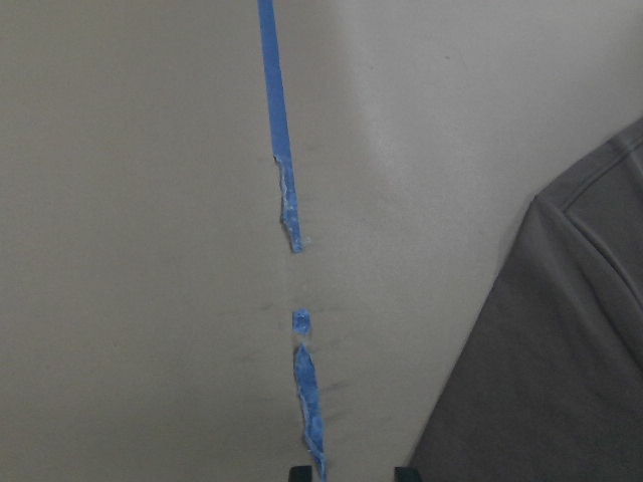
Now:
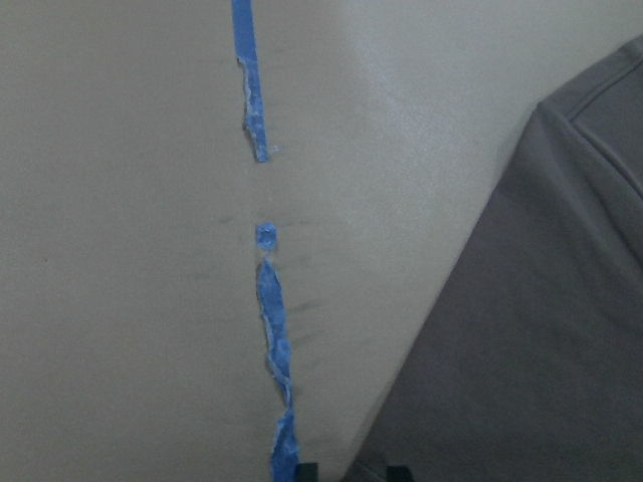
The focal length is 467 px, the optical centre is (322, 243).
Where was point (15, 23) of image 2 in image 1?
[82, 125]
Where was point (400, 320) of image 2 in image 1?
[417, 399]
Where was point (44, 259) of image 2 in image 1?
[114, 344]
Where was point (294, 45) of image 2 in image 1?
[323, 143]
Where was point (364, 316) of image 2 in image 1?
[386, 395]
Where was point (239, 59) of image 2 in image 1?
[276, 157]
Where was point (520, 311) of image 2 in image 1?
[521, 390]
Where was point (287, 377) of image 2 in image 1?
[322, 451]
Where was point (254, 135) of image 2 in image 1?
[290, 228]
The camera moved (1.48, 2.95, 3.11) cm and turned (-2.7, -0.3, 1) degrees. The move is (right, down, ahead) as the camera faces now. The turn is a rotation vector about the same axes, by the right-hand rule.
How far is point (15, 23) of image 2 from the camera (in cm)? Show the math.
In image 1: (82, 125)
Lens distortion: small
Without the rotation = (82, 125) rotated by (2.7, 0.3, -1) degrees = (80, 106)
Shift in y = 106 - 23 = 83 px
Pixels from centre = 106 - 243 = -137 px
Depth = (focal length * move down - pixels from centre * move ahead) / shift = (467 * 2.95 - (-137) * 3.11) / 83 = (1377.65 - (-426.07)) / 83 = 1803.72 / 83 = 21.7 cm
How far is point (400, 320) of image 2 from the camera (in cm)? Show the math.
In image 1: (417, 399)
Lens distortion: small
Without the rotation = (417, 399) rotated by (2.7, 0.3, -1) degrees = (421, 373)
Shift in y = 373 - 320 = 53 px
Pixels from centre = 373 - 243 = 130 px
Depth = (focal length * move down - pixels from centre * move ahead) / shift = (467 * 2.95 - 130 * 3.11) / 53 = (1377.65 - 404.3) / 53 = 973.35 / 53 = 18.4 cm
